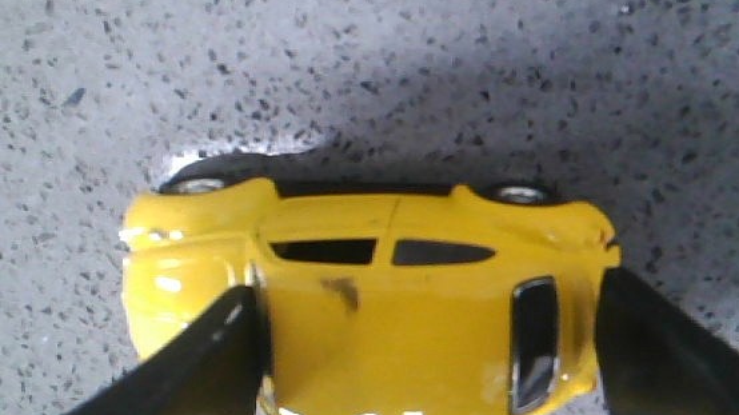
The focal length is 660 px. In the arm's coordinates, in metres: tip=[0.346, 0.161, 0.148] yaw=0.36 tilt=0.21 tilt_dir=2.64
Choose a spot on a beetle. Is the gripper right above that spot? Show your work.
Beetle: at (402, 343)
Going straight down, the gripper lands at: (439, 327)
Gap right in the picture ≈ -0.006 m
Gap up in the picture ≈ 0.001 m
Picture right, in the arm's axes = (cos(yaw), sin(yaw)) = (cos(0.36), sin(0.36)) = (0.936, 0.352)
Picture up, in the arm's axes = (-sin(yaw), cos(yaw)) = (-0.352, 0.936)
Move = gap right * picture right + gap up * picture up = -0.006 * (0.936, 0.352) + 0.001 * (-0.352, 0.936) = (-0.006, -0.001) m
New position = tip + move = (0.346, 0.161) + (-0.006, -0.001) = (0.340, 0.160) m
Distance to move = sqrt((-0.006)^2 + (-0.001)^2) = 0.006 m
Lined up (within 0.02 m)? 0.006 < 0.02, so yes
